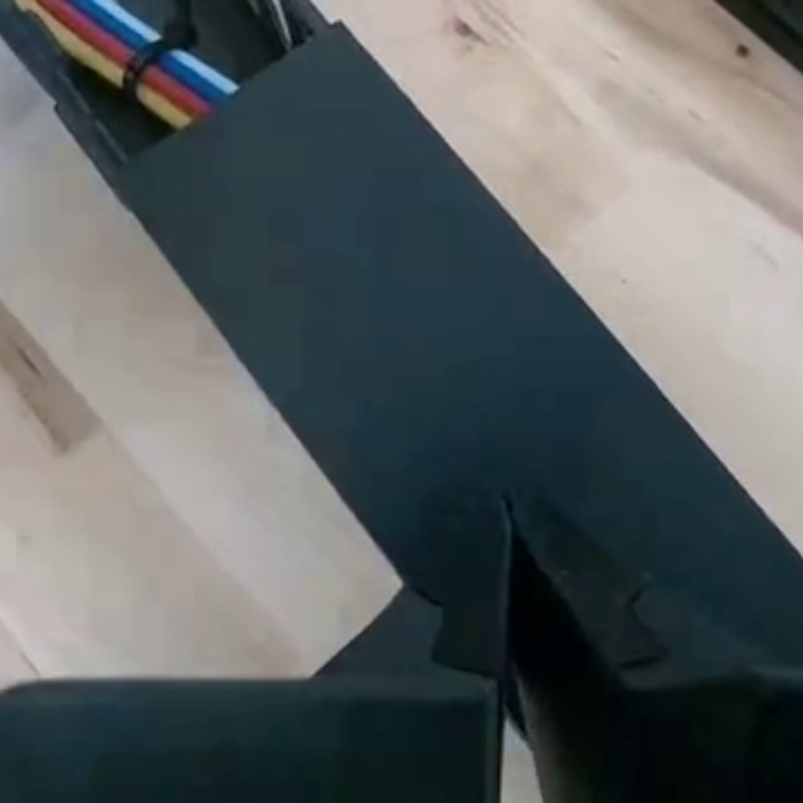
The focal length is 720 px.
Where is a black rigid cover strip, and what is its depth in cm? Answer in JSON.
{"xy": [447, 375], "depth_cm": 10.9}
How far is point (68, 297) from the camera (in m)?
0.17
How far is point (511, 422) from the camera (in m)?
0.11
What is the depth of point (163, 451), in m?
0.16
